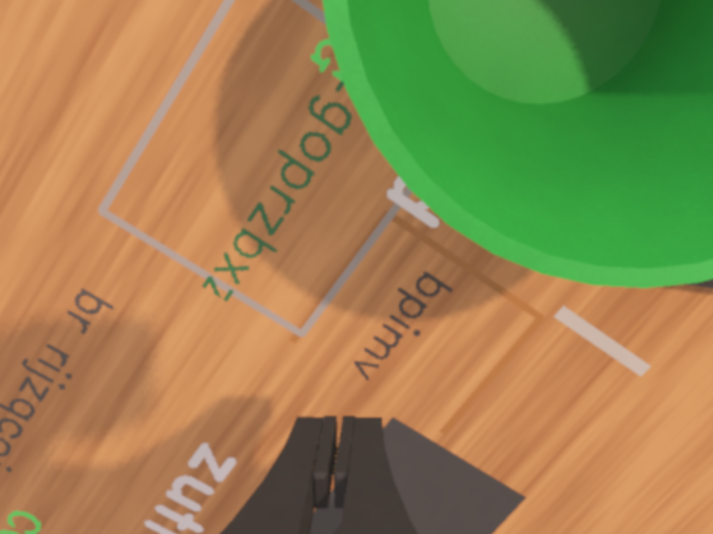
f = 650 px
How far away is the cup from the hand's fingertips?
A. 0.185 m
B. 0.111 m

B.

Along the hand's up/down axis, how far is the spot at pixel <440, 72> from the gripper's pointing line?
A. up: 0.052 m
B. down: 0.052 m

A.

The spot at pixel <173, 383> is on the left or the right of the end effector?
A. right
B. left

B.

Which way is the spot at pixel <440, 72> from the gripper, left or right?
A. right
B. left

A.

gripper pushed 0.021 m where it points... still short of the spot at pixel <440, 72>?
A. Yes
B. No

A.

